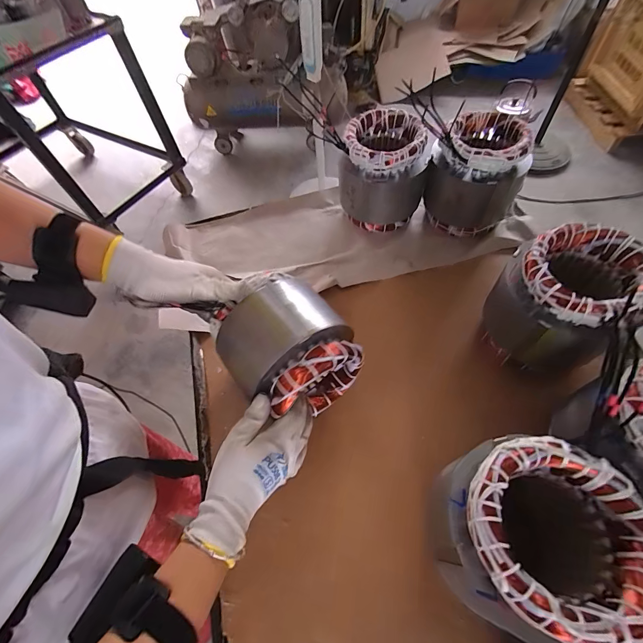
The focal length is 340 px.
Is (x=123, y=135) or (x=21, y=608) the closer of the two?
(x=21, y=608)

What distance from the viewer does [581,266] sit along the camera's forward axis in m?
0.42

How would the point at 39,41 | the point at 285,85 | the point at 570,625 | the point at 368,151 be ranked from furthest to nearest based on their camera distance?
the point at 285,85
the point at 39,41
the point at 368,151
the point at 570,625

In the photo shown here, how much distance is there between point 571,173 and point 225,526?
2.56 metres

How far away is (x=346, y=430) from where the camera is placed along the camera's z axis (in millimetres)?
460

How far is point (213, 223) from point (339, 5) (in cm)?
223.0

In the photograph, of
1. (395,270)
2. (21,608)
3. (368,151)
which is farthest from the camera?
(395,270)

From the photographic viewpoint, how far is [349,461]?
1.464 feet

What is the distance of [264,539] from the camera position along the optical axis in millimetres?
391

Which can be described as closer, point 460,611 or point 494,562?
point 494,562

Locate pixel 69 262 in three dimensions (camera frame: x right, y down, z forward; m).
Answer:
(-0.266, -0.062, 0.354)

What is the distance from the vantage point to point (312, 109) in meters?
1.82

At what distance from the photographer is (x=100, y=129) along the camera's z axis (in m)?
2.20

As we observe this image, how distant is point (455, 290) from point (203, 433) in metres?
0.46

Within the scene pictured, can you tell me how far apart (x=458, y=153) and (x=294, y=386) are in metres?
0.42

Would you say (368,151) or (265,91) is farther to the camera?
(265,91)

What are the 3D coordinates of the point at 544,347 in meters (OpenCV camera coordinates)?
(0.271, 0.032, 0.408)

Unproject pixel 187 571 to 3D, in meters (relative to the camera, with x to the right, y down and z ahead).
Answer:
(-0.109, 0.203, 0.273)

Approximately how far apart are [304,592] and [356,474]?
0.449ft

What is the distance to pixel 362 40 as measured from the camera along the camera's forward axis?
216.1cm

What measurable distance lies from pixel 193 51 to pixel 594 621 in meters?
2.54

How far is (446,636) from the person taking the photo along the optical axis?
1.139 ft

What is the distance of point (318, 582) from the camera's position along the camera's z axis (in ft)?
1.23
